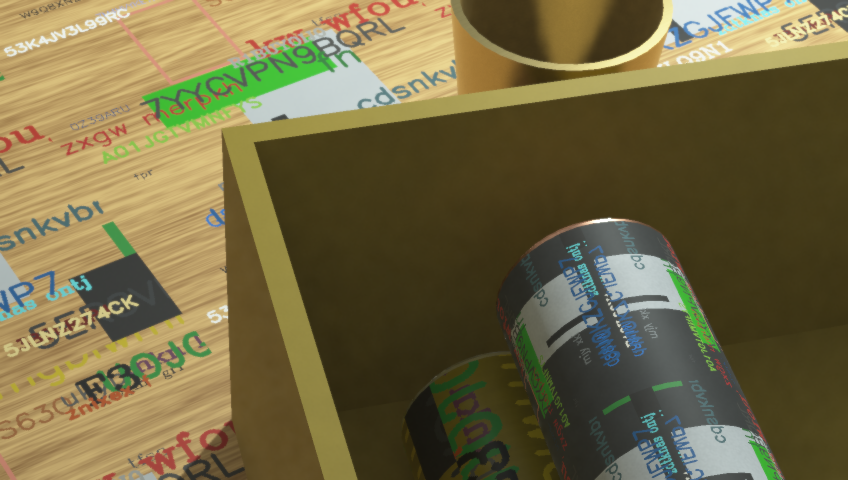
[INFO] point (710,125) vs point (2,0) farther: point (2,0)
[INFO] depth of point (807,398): 65 centimetres
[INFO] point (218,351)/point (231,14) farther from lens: point (231,14)
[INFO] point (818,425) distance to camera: 64 centimetres
